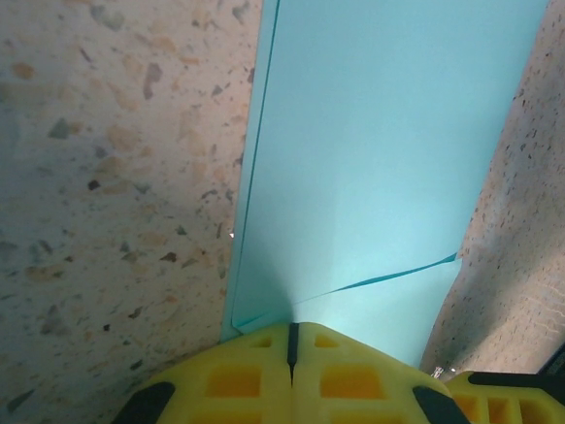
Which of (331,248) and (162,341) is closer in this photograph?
(162,341)

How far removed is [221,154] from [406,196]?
62mm

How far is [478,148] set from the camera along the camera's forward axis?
0.12 metres

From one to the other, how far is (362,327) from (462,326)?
0.09 meters

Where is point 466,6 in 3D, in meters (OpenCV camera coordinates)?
(0.047, -0.053, 0.094)

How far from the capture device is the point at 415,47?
87mm

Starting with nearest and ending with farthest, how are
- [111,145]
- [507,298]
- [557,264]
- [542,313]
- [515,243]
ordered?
[111,145] < [515,243] < [507,298] < [557,264] < [542,313]

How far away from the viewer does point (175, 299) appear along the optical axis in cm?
6.9

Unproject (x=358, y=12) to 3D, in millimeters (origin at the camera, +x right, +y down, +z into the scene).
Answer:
(15, -39, 73)

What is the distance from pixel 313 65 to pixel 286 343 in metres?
0.06

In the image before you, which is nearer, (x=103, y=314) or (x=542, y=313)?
(x=103, y=314)

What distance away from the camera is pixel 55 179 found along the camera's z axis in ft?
0.17

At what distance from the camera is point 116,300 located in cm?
6.2

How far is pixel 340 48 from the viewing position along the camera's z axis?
0.240 feet

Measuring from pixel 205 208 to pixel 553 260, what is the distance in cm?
26.5

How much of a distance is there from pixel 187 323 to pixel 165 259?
1.6cm

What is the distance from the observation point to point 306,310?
0.313 feet

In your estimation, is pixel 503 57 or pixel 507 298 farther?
pixel 507 298

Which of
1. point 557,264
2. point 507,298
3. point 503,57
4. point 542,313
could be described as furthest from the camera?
point 542,313

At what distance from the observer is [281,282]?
0.282 feet

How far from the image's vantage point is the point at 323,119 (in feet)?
0.25

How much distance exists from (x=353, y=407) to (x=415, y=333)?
0.313ft

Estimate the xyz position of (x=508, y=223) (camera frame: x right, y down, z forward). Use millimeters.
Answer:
(101, 5, 167)
